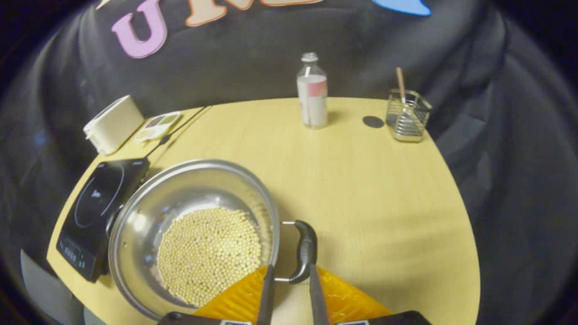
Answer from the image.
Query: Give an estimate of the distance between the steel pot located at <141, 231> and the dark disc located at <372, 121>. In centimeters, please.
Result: 57.3 cm
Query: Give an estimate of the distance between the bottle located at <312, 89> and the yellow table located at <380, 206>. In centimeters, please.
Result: 29.1 cm
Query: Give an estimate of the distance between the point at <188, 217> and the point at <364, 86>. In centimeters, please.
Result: 59.0 cm
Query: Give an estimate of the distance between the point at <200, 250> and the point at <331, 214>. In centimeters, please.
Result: 21.3 cm
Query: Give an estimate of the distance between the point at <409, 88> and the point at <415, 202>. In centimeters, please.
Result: 42.9 cm
